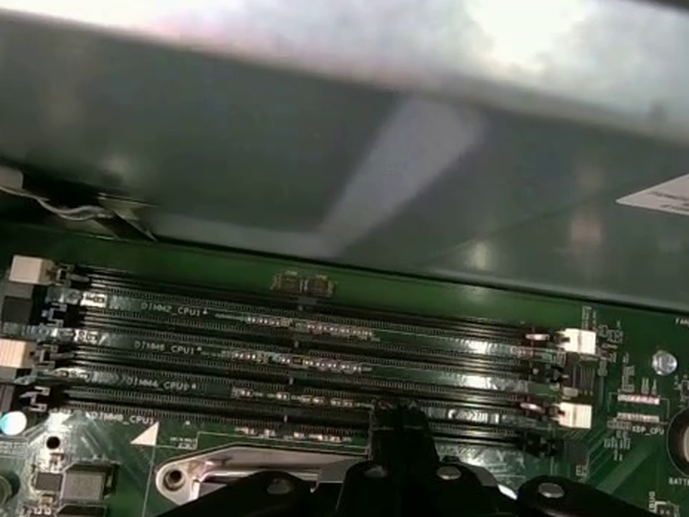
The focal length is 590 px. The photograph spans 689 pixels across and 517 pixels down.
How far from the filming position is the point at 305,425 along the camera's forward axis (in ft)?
0.557

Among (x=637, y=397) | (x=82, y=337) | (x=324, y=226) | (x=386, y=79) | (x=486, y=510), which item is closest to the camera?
(x=386, y=79)

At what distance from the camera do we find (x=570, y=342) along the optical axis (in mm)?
168

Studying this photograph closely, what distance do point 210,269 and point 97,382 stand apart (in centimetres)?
4.2

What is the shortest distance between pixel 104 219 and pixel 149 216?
0.014 meters

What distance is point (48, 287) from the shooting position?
0.154 meters

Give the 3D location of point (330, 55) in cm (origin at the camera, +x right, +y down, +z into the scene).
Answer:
(-0.1, -0.9, 2.5)

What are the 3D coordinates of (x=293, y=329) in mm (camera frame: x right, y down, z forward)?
(-15, 20, 172)

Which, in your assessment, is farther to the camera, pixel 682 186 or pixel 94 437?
pixel 94 437

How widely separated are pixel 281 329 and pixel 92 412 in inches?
2.17

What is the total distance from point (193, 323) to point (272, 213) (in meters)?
0.058

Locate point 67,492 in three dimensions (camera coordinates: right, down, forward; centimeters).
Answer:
(-7.1, 6.0, 15.4)

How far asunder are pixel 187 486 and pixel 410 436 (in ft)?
0.223

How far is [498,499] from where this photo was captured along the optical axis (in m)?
0.100

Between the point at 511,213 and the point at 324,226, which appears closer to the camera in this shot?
the point at 511,213

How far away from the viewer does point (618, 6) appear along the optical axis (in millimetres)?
27

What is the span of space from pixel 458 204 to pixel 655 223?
30 millimetres

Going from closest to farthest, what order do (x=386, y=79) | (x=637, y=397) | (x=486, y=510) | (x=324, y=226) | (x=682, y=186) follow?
(x=386, y=79) → (x=682, y=186) → (x=486, y=510) → (x=324, y=226) → (x=637, y=397)

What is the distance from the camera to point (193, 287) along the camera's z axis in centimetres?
17.0

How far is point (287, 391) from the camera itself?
0.558 ft

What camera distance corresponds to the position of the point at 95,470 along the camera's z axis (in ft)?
0.514

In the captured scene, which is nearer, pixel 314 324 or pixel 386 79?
pixel 386 79

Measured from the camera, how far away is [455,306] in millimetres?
180
